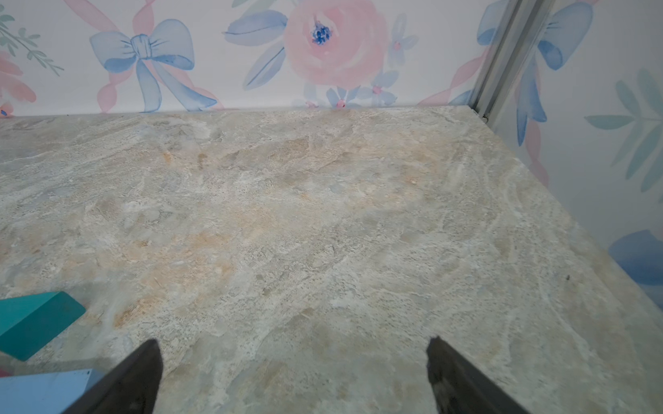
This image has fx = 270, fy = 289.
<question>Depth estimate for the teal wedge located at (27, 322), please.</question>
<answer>approx. 15.1 centimeters</answer>
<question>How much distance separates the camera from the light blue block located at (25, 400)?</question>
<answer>approx. 13.3 centimeters</answer>
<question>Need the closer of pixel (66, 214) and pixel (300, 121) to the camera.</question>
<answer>pixel (66, 214)</answer>
